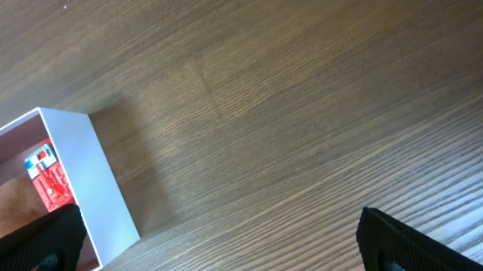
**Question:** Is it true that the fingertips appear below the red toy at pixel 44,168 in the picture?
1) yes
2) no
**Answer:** 1

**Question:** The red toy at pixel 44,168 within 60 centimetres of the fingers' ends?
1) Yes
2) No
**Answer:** 1

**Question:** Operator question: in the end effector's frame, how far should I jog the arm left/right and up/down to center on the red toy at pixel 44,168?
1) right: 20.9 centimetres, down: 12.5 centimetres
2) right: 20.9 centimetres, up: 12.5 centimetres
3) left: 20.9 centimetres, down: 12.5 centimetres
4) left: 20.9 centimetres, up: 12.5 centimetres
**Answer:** 3

